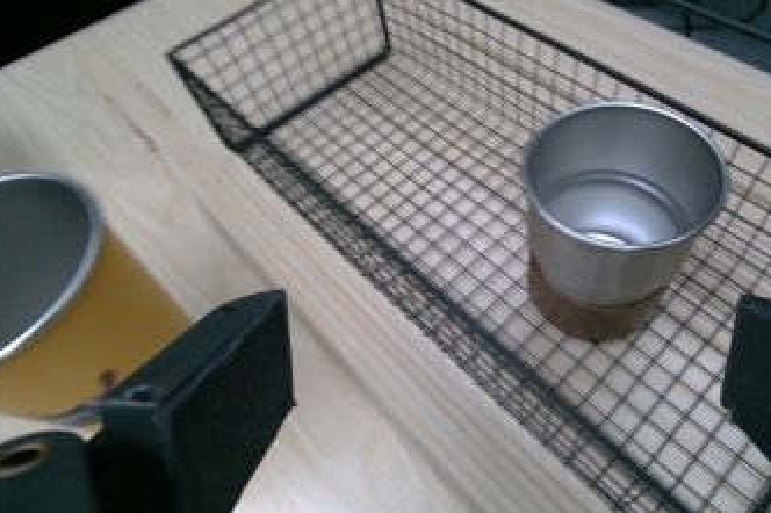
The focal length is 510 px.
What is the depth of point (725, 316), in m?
0.25
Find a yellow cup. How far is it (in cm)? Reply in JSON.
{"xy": [73, 316], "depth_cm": 16.0}
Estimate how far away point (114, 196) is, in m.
0.34
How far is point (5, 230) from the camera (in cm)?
19.8
